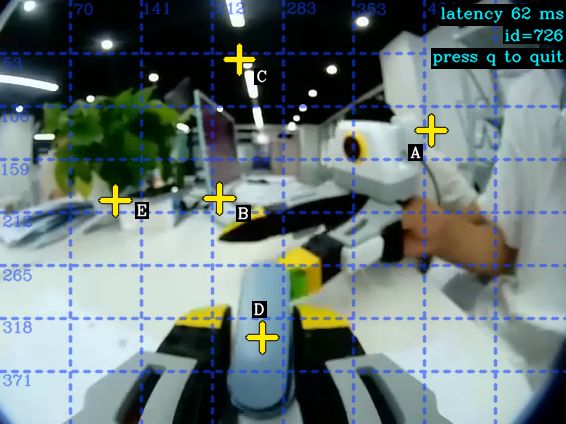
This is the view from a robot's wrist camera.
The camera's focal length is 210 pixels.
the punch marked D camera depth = 6.7 cm
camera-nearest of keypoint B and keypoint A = keypoint B
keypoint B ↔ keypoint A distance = 251.4 cm
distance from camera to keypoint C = 301.2 cm
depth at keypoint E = 32.0 cm
